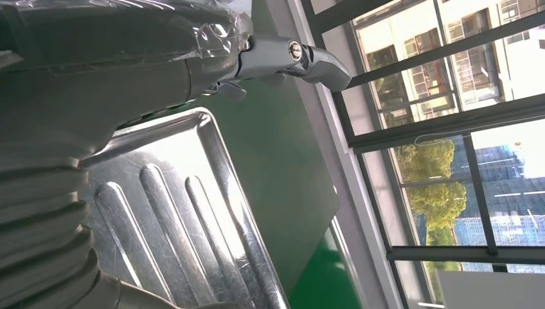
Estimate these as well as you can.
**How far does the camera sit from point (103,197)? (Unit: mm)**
239

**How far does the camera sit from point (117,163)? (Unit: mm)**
252

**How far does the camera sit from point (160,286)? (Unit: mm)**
268

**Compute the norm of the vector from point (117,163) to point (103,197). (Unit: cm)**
3.2

